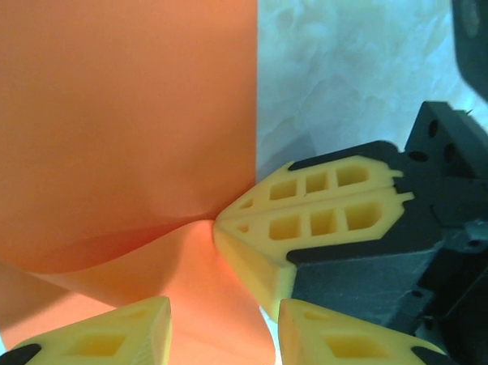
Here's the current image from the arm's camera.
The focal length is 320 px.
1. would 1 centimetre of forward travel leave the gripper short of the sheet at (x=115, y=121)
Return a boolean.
True
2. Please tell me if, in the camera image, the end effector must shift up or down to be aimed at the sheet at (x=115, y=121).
Up
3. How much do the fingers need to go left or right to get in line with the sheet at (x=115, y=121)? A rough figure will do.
3 centimetres left
